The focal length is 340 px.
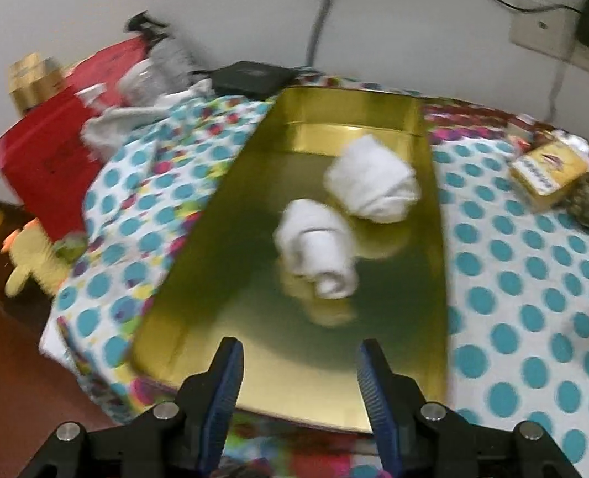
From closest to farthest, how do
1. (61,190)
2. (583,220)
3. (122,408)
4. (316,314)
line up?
(316,314) → (583,220) → (122,408) → (61,190)

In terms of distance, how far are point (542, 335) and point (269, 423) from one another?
0.653 ft

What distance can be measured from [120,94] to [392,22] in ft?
1.399

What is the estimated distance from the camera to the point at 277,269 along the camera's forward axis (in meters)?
0.245

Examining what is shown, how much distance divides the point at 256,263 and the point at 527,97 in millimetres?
491

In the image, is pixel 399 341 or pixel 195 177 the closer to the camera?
pixel 399 341

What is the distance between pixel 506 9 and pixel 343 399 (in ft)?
1.721

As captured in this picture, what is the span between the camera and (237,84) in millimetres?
461

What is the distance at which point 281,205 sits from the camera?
29.2cm

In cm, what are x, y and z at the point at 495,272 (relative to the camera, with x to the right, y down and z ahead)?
(15.9, 2.5, 23.4)

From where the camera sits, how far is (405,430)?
0.222ft

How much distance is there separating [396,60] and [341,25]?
0.330 feet

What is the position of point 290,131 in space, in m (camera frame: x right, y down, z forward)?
(-0.005, -0.124, 0.377)

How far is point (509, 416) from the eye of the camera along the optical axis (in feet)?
0.517

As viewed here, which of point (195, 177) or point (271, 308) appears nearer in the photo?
point (271, 308)

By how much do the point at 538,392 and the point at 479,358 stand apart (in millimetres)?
52

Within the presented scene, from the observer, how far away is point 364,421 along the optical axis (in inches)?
6.64

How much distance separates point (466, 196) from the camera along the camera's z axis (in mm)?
299

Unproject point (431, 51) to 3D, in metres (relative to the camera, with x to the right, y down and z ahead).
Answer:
(0.203, -0.286, 0.424)

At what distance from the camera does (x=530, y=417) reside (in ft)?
0.503

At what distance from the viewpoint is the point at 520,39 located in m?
0.350

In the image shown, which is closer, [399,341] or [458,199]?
[399,341]

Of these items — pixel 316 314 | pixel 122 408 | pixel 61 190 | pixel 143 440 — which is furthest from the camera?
pixel 61 190
